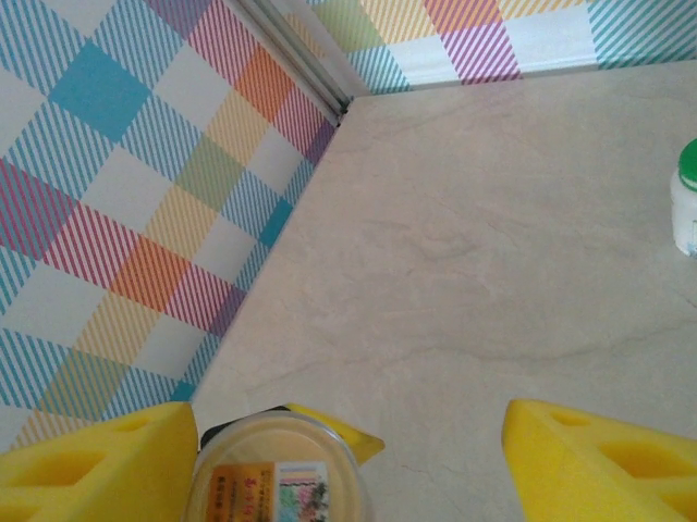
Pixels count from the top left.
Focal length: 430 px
Is a green-capped bottle in the frame? Yes.
